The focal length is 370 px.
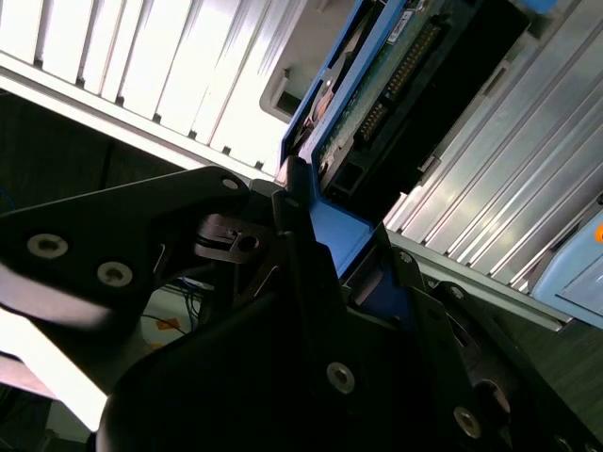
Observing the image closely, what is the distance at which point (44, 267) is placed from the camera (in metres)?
0.06

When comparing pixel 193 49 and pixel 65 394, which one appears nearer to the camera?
pixel 65 394

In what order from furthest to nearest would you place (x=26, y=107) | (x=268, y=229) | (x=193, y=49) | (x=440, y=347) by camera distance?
(x=26, y=107)
(x=193, y=49)
(x=268, y=229)
(x=440, y=347)

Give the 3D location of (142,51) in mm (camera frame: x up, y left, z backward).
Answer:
(169, 155, -362)

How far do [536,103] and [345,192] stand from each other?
0.38m

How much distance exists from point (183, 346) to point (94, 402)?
0.69 inches

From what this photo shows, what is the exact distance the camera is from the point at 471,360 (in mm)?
108

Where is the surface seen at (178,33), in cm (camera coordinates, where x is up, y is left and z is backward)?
(18.3, 11.7, -35.5)

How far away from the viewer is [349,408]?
0.201 ft

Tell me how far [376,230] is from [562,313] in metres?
0.58

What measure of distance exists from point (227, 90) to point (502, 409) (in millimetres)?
366

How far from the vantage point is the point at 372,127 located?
0.13m

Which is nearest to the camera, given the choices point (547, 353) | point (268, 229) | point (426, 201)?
point (268, 229)

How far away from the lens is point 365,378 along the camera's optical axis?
0.225 ft

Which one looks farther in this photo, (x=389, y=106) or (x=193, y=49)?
(x=193, y=49)

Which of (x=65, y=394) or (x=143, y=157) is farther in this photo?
(x=143, y=157)

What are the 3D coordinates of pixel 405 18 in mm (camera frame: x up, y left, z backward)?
(71, -36, -127)

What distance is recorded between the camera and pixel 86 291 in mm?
64

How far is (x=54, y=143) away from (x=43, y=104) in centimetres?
101.6

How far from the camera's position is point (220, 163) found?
426 mm

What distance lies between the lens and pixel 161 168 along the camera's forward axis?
1275 mm

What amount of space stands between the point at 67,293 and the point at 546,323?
677 mm

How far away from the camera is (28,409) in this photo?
1.67 metres
